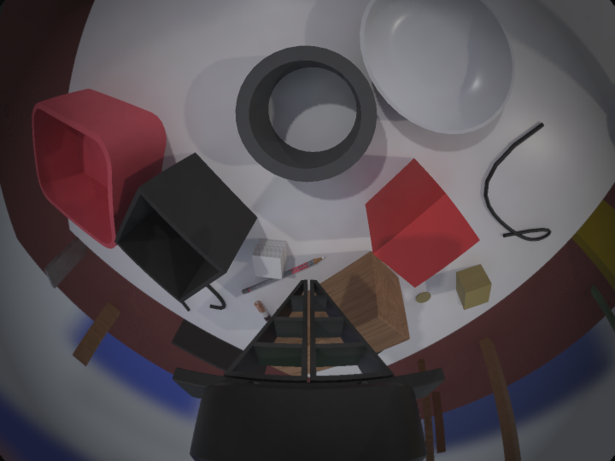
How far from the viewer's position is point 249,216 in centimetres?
24.1

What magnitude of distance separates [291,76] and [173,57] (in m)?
0.12

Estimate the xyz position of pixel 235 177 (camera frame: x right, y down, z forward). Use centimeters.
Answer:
(-7.3, -5.3, 22.8)

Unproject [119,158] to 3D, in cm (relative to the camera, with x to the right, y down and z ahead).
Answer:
(-16.0, -6.1, 15.0)

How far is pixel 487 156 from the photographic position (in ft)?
0.58

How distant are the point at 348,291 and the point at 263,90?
20.1cm

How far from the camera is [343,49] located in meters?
0.15

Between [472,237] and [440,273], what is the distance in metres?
0.14

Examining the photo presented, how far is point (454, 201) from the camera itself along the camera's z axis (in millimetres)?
208

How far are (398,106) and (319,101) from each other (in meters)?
0.07

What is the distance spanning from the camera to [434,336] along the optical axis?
13.40 inches

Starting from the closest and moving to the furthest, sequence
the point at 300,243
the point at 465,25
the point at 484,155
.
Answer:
the point at 465,25 < the point at 484,155 < the point at 300,243

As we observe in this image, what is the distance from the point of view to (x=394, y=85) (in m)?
0.15

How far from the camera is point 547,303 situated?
1198mm

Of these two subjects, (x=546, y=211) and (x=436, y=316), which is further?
(x=436, y=316)

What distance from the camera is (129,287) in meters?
1.72

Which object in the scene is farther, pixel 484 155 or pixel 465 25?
pixel 484 155

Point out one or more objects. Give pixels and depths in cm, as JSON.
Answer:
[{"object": "pencil", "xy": [286, 274], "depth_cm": 28.3}, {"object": "block", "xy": [417, 225], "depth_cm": 14.5}, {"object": "bowl", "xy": [439, 61], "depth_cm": 13.7}, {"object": "coin", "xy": [423, 297], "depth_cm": 28.5}, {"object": "cube", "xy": [270, 258], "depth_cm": 24.0}, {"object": "bin", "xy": [194, 218], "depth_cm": 17.8}]
